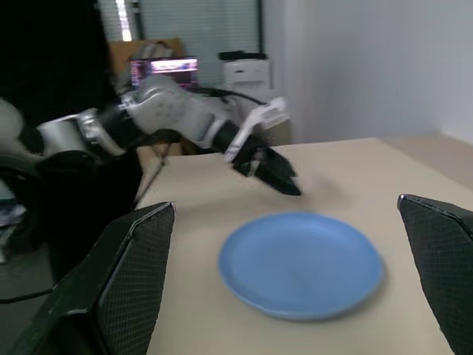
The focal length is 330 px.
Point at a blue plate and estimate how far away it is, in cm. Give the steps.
Location: (301, 265)
Edges: (218, 266), (383, 266)
Span in pixels = 383 − 218 = 165 px
Physical span ≈ 18.0 cm
Depth = focal length × physical span ÷ span in pixels = 330 × 18.0 ÷ 165 = 36.0 cm
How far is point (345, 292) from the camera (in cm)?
33.5
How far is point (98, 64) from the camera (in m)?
0.818
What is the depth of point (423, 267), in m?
0.088
